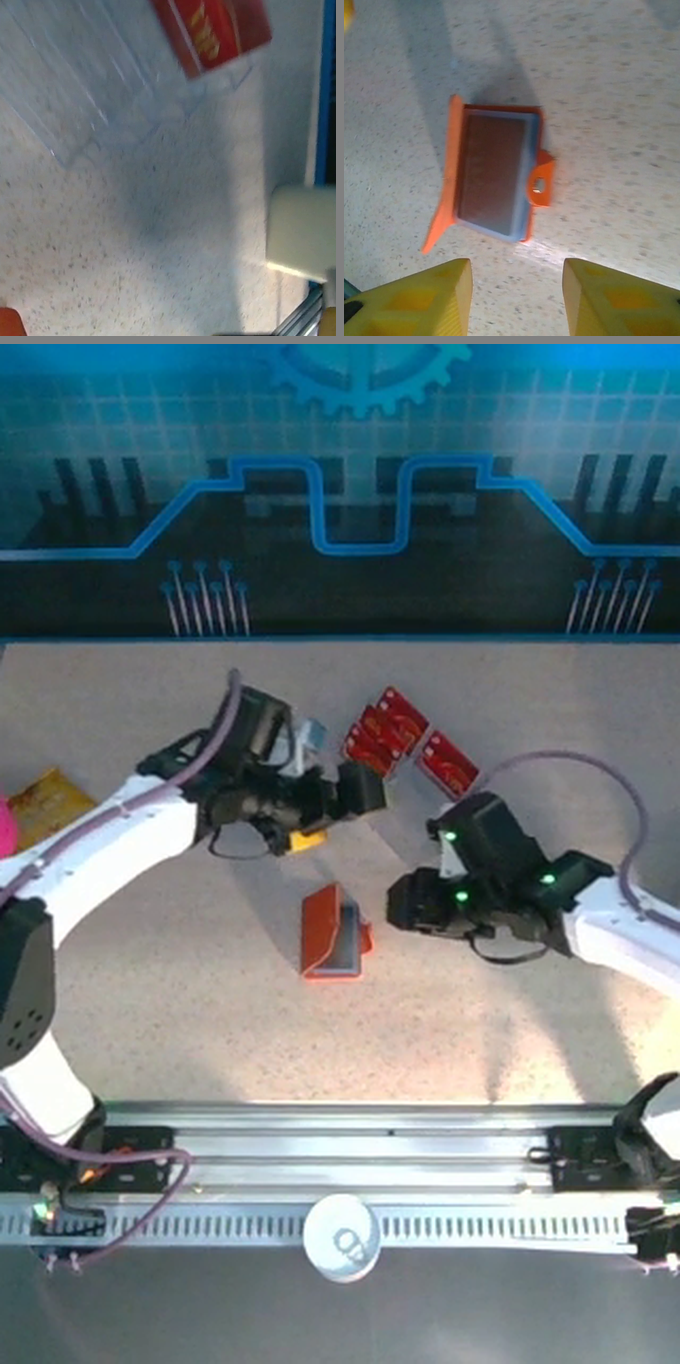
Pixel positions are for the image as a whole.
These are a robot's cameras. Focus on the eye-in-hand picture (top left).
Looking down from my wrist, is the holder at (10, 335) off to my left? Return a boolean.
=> true
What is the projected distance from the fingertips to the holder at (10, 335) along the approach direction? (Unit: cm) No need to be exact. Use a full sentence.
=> In the gripper's forward direction, the gap from the tips to the holder at (10, 335) measures 9 cm.
